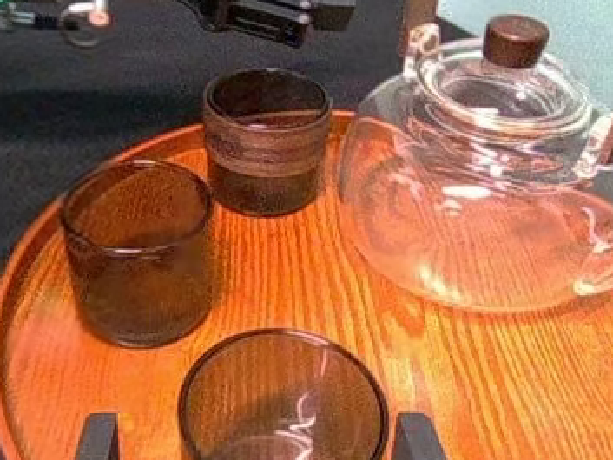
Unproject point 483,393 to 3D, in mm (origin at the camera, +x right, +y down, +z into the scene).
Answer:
(75, 70, 301)

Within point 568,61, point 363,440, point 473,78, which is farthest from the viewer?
point 568,61

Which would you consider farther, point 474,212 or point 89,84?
point 89,84

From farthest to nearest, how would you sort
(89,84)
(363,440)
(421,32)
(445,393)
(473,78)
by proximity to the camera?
(89,84)
(421,32)
(473,78)
(445,393)
(363,440)

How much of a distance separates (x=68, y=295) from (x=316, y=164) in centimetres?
15.1

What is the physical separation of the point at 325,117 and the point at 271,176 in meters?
0.04

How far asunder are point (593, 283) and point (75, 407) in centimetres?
23.0

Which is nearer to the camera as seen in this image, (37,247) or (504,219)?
(504,219)

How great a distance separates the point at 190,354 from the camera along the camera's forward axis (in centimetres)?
30.4

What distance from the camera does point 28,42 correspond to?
55.5 cm

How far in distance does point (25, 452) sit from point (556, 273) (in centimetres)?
23.3

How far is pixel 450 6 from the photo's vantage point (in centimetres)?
65.5

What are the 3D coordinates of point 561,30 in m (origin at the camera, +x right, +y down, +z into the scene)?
(0.197, -0.156, 0.554)

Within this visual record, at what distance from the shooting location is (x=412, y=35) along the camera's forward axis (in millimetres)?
354

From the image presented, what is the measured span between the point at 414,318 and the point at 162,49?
1.134 feet

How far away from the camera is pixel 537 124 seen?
30.3cm

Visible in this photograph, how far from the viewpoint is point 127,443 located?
26.3 cm

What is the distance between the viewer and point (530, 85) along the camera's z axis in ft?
1.04

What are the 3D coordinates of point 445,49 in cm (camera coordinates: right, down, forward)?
(6.8, -8.9, 34.5)

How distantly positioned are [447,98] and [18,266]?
0.22 metres

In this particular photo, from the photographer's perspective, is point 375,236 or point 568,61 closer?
point 375,236

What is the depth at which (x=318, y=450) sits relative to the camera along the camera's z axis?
0.26 meters

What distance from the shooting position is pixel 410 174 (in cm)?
31.8
